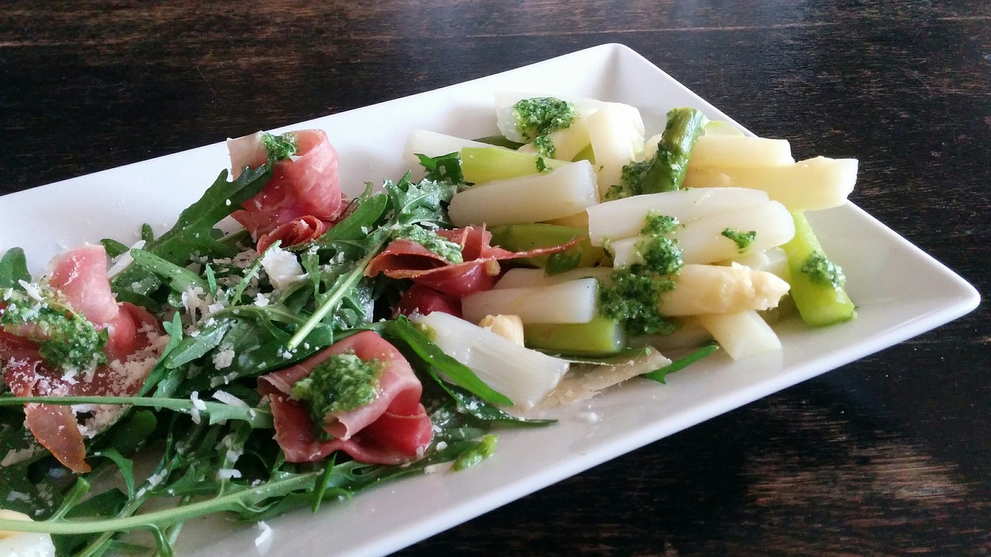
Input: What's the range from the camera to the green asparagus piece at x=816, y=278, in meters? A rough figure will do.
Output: 0.25
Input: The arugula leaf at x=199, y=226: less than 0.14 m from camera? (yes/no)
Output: No
